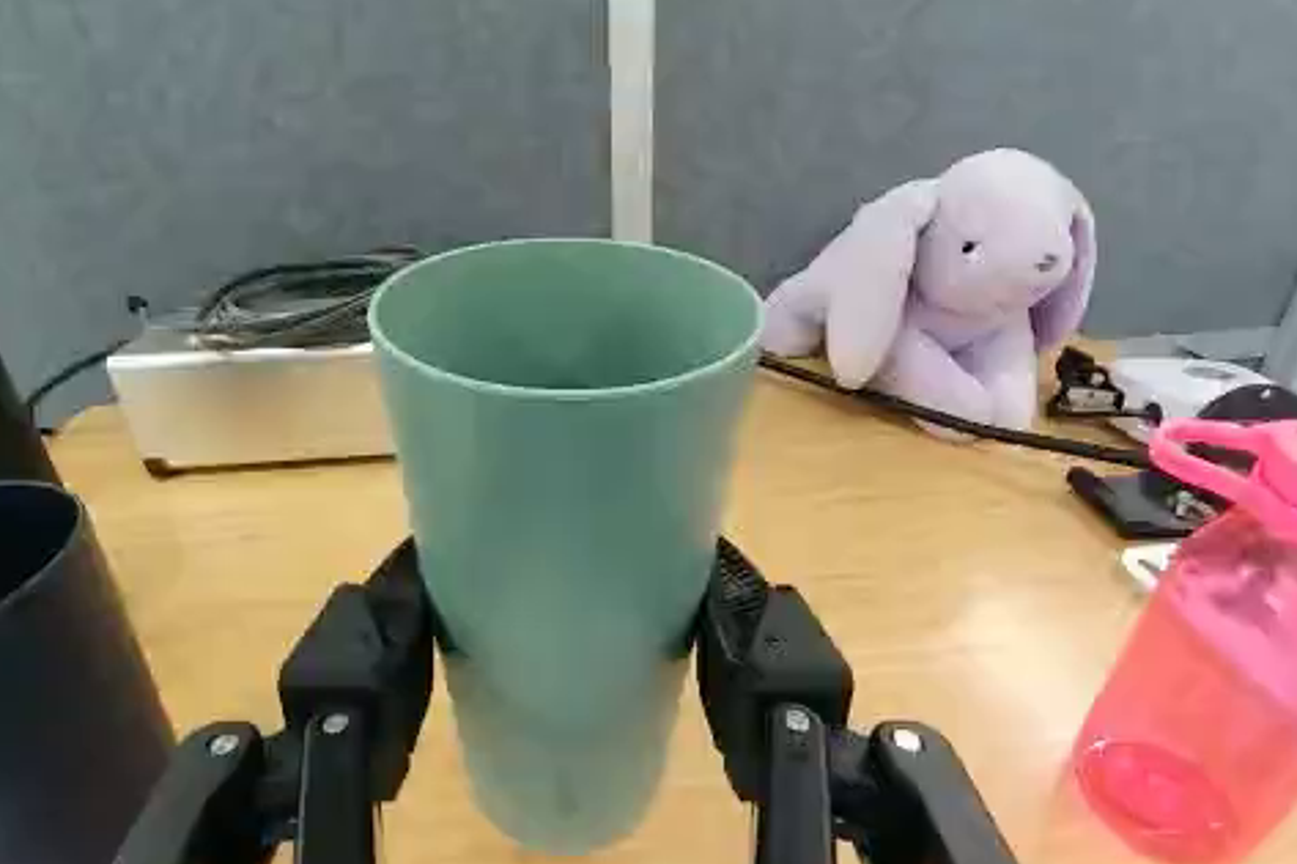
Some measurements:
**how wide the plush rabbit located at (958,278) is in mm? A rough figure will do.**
206 millimeters

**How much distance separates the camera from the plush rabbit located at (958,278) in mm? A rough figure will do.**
472 millimeters

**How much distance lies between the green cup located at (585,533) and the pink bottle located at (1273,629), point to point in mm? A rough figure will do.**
238 millimeters

